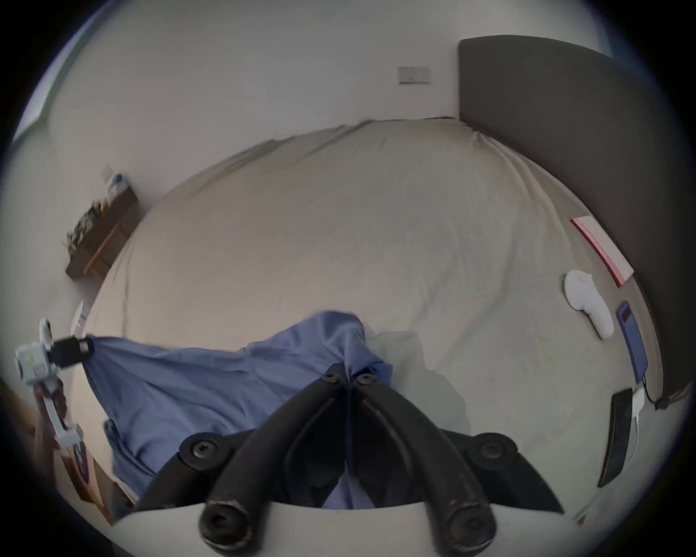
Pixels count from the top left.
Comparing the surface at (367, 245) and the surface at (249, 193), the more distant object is the surface at (249, 193).
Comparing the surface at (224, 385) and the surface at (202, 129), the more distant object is the surface at (202, 129).
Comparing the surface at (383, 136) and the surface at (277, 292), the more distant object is the surface at (383, 136).
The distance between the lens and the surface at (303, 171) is 560 mm.
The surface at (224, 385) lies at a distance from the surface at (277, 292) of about 155 mm.
